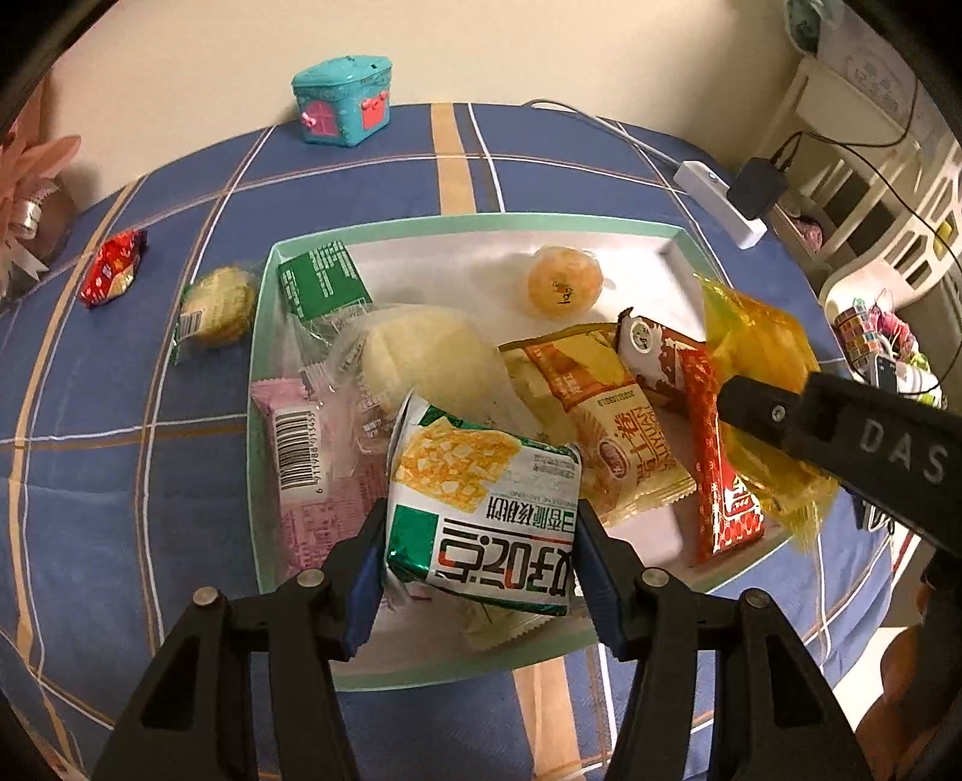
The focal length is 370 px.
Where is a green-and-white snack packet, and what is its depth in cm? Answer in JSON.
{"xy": [481, 511], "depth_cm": 9.9}
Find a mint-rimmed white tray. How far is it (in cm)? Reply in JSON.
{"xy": [258, 441], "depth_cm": 14.1}
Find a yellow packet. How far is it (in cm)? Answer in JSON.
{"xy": [758, 343], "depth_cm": 11.0}
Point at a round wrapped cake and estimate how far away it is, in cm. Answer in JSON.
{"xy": [217, 301], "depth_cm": 17.4}
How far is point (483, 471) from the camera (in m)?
0.10
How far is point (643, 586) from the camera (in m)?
0.07
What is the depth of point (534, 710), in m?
0.13
